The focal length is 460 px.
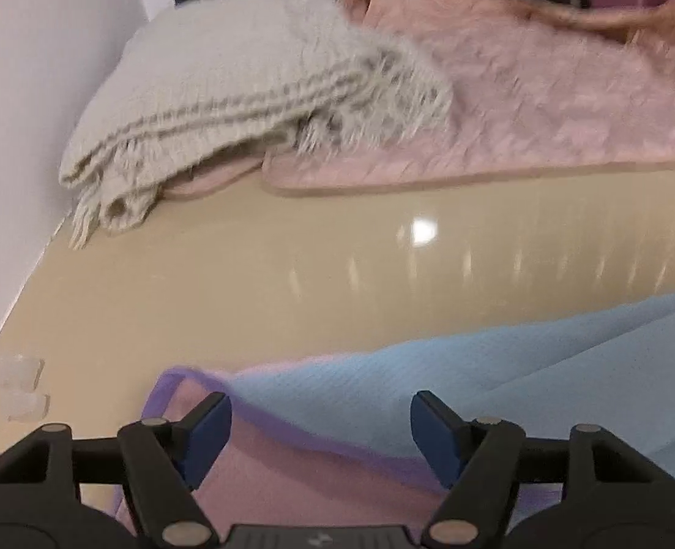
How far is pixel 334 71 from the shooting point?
1.103 feet

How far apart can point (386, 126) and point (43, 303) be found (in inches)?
11.78

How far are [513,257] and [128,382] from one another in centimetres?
22.1

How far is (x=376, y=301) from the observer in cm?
23.7

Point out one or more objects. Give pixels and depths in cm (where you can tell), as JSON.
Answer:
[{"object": "beige table", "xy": [261, 276], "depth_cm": 27.0}, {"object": "light blue garment", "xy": [597, 361]}, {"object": "pink quilted cloth", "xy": [568, 118], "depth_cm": 34.9}, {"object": "folded cream knit blanket", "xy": [248, 91], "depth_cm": 33.7}]

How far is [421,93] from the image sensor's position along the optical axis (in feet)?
1.169

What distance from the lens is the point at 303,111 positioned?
0.341m

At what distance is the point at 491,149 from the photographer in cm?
32.0

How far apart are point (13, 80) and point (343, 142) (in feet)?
1.047

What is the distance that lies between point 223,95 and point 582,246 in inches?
11.08

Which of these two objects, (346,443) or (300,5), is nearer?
(346,443)

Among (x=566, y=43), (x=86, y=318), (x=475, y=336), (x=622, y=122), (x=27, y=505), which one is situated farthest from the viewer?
(x=566, y=43)

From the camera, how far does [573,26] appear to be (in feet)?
1.912

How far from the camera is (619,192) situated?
0.890 feet

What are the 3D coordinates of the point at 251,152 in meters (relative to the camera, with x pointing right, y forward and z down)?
(-0.073, 0.378, -0.104)

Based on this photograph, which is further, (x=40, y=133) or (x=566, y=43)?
(x=566, y=43)

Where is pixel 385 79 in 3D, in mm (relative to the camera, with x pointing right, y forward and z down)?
(41, 353, -161)

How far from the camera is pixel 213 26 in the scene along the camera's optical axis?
405 mm
